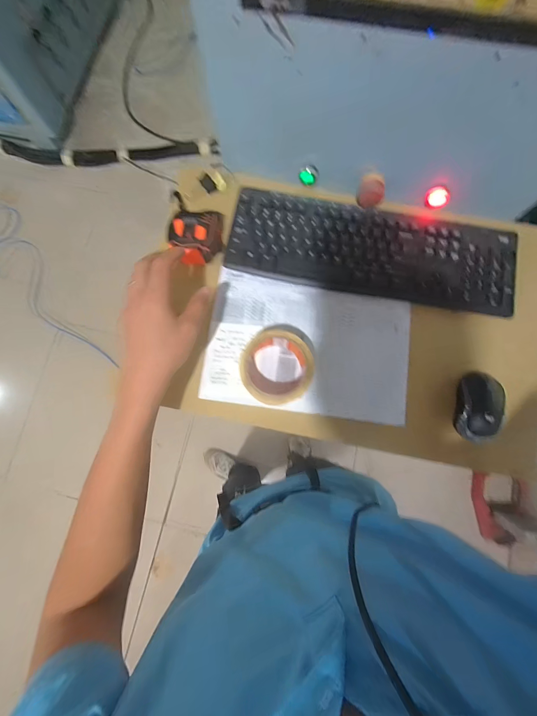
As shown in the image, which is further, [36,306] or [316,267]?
[36,306]

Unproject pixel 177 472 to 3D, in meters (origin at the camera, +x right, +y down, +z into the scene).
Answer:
(-0.450, 0.568, 1.475)

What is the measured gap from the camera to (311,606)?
0.755 ft

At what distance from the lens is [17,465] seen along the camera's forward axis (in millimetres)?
1585

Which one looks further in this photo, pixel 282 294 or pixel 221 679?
pixel 282 294

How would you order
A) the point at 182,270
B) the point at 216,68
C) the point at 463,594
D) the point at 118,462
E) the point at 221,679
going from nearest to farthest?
the point at 221,679 < the point at 463,594 < the point at 118,462 < the point at 216,68 < the point at 182,270

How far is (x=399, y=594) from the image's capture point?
0.730 feet

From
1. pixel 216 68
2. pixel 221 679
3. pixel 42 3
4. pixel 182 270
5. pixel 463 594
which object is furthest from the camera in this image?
pixel 42 3

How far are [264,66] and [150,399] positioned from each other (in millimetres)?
403

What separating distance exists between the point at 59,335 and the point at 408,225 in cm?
179.0

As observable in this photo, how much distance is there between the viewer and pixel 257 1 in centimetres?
28.5

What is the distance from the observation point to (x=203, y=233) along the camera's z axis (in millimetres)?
437

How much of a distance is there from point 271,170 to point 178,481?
1.415 m

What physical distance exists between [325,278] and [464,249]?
0.711 ft

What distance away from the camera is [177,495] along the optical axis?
144.6cm

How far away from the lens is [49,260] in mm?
1672

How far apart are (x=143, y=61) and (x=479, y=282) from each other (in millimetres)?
2648

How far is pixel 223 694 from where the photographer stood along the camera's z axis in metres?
0.191

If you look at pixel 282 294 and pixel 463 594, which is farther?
pixel 282 294

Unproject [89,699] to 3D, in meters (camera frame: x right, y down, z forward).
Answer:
(-0.125, 0.239, 0.208)

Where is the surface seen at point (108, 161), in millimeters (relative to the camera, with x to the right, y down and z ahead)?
(-949, -1166, 1765)

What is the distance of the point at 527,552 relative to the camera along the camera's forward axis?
1.168 m

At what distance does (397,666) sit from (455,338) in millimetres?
407
